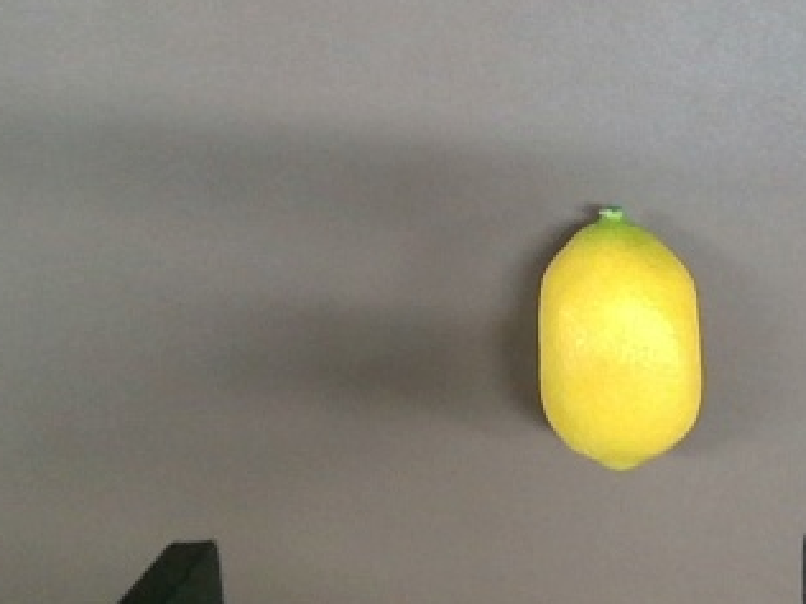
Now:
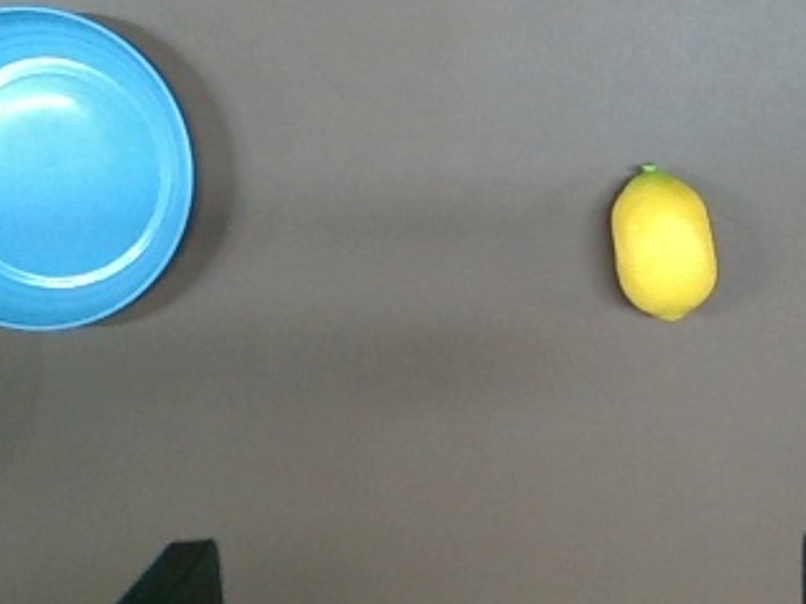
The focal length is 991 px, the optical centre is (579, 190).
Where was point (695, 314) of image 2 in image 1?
[662, 458]
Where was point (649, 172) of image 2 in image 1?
[610, 220]
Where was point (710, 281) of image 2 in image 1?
[690, 413]
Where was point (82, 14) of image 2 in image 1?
out of view
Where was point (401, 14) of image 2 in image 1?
out of view
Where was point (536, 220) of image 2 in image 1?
[425, 273]
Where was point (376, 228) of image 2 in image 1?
[170, 255]
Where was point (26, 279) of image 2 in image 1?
out of view
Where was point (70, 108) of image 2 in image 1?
out of view
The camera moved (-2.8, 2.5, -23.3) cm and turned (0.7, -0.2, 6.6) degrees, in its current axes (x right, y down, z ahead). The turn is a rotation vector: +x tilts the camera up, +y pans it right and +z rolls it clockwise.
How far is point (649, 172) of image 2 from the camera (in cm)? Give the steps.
Match in image 1: (610, 220)
Lens distortion: small
Without the rotation = (610, 220) rotated by (-0.7, 0.2, -6.6) degrees = (617, 228)
Disparity in y = 228 - 172 = 56 px
Pixels from centre = 228 - 190 = 38 px
Depth = (focal length × move down - pixels from centre × move ahead) / disparity = (991 × 2.5 - 38 × (-23.3)) / 56 = (2477.5 - (-885.4)) / 56 = 3362.9 / 56 = 60.1 cm
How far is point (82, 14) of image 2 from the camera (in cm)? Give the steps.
Match in image 1: out of view, so can't triangulate
Depth by eye ≈ 60.8 cm
